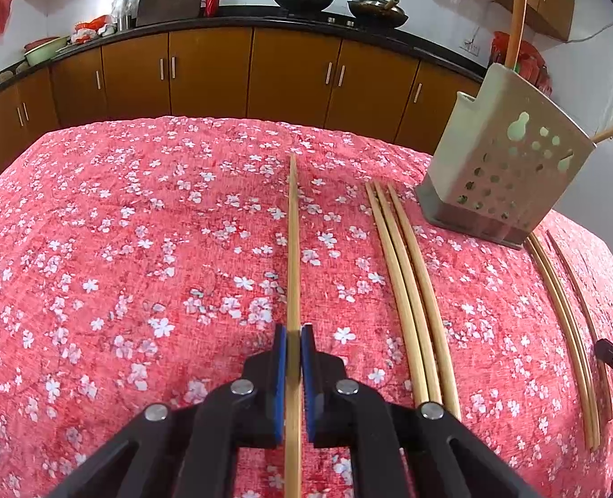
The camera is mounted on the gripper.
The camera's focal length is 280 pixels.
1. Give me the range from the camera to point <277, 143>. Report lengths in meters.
0.257 m
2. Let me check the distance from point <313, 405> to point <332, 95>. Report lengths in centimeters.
130.5 cm
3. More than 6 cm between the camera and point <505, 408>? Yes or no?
yes
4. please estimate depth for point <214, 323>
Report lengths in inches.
4.8 in
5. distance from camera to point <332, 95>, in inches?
44.3 in
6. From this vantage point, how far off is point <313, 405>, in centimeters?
6.5 cm
